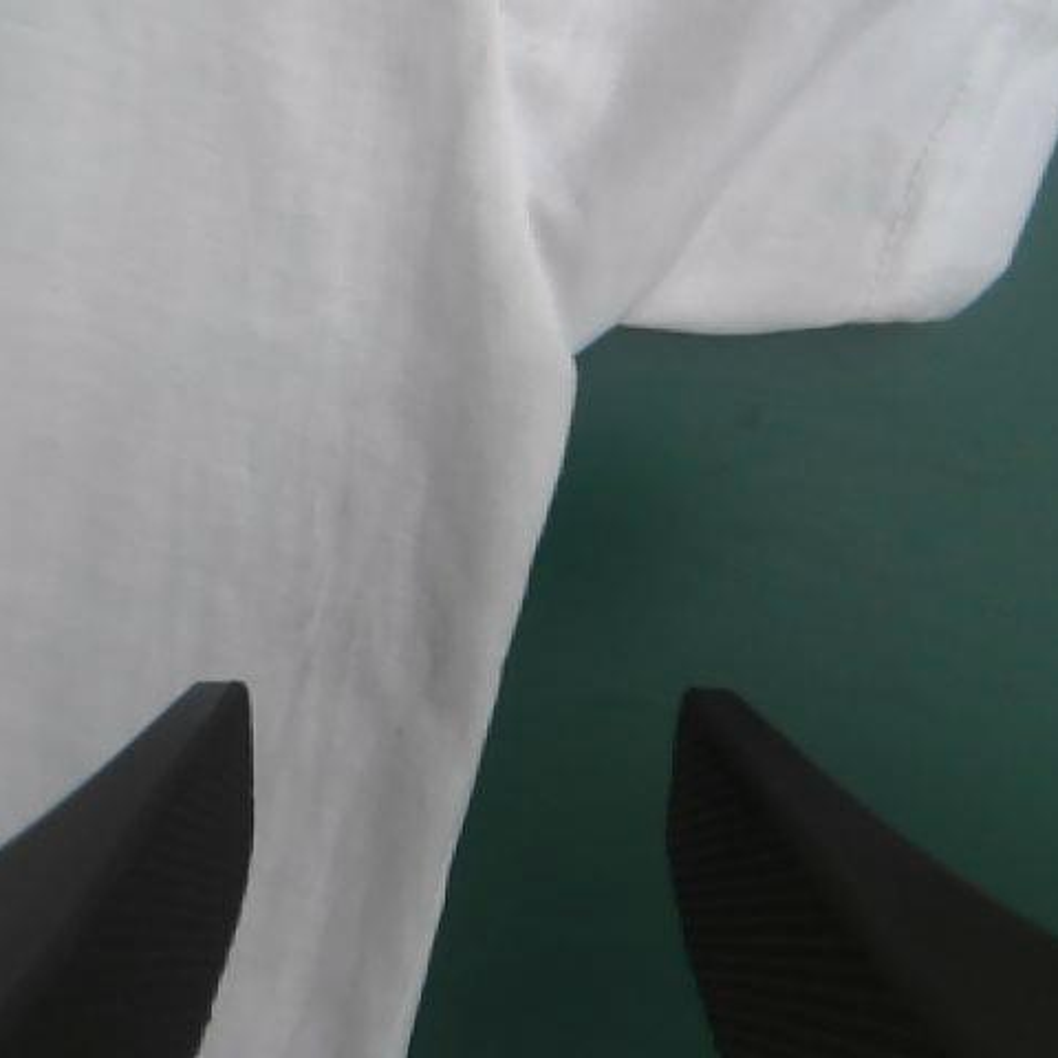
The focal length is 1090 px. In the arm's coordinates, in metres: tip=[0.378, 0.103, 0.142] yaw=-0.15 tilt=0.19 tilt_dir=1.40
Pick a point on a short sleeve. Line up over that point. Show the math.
Short sleeve: pixel (743, 164)
Where the gripper would land: (455, 606)
Gap right in the image ≈ 0.044 m
Gap up in the image ≈ 0.073 m
Image right, in the arm's axes = (cos(yaw), sin(yaw)) = (cos(-0.15), sin(-0.15)) = (0.989, -0.149)
Image up, in the arm's axes = (-sin(yaw), cos(yaw)) = (0.149, 0.989)
Move = gap right × image right + gap up × image up = 0.044 × (0.989, -0.149) + 0.073 × (0.149, 0.989) = (0.054, 0.066) m
New position = tip + move = (0.378, 0.103) + (0.054, 0.066) = (0.432, 0.169) m
Length of the move = √(0.054² + 0.066²) = 0.085 m
Lined up to begin with (within 0.02 m)? 0.085 ≥ 0.02, so no
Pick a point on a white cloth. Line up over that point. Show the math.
White cloth: pixel (170, 318)
Where the gripper would land: (455, 606)
Gap right in the image ≈ -0.047 m
Gap up in the image ≈ 0.048 m
Image right, in the arm's axes = (cos(yaw), sin(yaw)) = (cos(-0.15), sin(-0.15)) = (0.989, -0.149)
Image up, in the arm's axes = (-sin(yaw), cos(yaw)) = (0.149, 0.989)
Move = gap right × image right + gap up × image up = -0.047 × (0.989, -0.149) + 0.048 × (0.149, 0.989) = (-0.039, 0.054) m
New position = tip + move = (0.378, 0.103) + (-0.039, 0.054) = (0.339, 0.157) m
Length of the move = √((-0.039)² + 0.054²) = 0.067 m
Lined up to begin with (within 0.02 m)? 0.067 ≥ 0.02, so no
